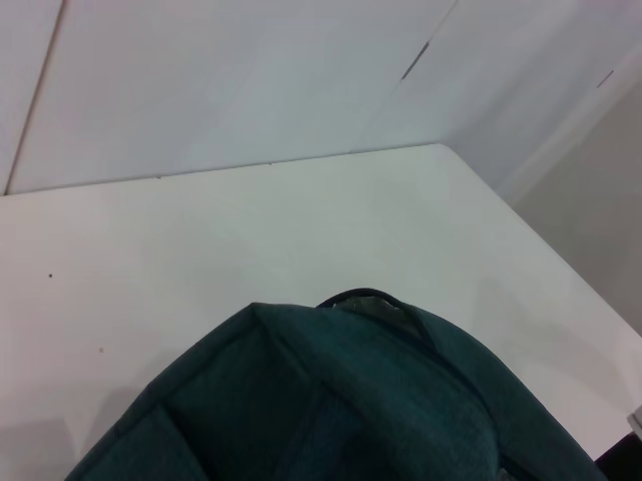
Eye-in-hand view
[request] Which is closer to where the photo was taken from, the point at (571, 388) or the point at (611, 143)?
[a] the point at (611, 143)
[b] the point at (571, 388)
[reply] [b]
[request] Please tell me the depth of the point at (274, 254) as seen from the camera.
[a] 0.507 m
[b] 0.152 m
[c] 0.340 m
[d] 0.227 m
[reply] [a]
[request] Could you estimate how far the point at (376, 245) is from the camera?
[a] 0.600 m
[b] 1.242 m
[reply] [a]
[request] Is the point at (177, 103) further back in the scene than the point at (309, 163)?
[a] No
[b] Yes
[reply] [a]
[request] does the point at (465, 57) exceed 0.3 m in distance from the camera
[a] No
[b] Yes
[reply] [b]
